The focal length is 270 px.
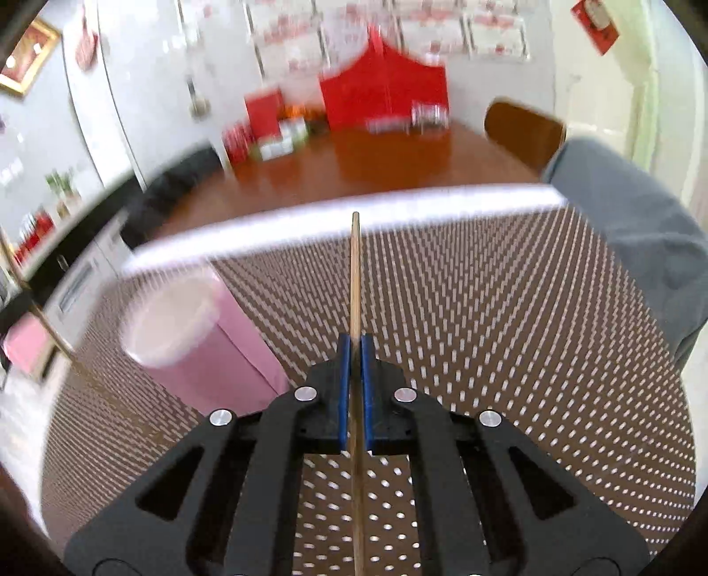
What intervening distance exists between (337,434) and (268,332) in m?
0.194

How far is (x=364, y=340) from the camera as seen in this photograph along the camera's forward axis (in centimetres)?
11.3

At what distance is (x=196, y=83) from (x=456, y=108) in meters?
1.099

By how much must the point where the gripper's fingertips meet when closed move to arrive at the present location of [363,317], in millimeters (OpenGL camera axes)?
(6, -3, -109)

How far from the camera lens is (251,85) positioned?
2.778 feet

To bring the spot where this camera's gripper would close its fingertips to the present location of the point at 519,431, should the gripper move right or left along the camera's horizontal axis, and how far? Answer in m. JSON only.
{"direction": "right", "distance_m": 0.045}

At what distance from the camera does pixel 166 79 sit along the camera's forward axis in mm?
760

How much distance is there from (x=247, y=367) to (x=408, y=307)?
5.69 inches

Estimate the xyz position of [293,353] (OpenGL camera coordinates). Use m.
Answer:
(-0.054, -0.069, -0.223)

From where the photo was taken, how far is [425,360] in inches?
7.73

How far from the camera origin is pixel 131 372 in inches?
8.76

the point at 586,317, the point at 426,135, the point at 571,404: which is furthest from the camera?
the point at 426,135

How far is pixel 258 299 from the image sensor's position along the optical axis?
278 mm

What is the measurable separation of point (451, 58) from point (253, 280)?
107.3cm

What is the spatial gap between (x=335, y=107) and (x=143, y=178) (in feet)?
3.656

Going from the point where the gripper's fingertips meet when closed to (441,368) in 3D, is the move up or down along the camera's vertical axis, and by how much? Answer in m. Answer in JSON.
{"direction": "down", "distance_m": 0.035}

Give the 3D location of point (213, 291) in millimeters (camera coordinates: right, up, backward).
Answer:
(-77, -10, -132)

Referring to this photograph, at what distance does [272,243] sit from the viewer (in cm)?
35.3

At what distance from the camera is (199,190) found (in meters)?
0.647

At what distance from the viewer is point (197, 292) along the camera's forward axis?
13.6 centimetres

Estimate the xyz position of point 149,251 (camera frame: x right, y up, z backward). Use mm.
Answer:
(-410, 41, -428)

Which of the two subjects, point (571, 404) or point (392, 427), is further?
point (571, 404)

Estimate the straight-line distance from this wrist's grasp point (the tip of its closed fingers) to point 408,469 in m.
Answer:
0.095

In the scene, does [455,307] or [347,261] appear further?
[347,261]

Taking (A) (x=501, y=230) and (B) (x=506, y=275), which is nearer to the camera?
(B) (x=506, y=275)

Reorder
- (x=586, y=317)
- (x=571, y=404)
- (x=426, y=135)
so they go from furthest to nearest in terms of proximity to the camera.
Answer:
1. (x=426, y=135)
2. (x=586, y=317)
3. (x=571, y=404)

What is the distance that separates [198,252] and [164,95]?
1.082 metres
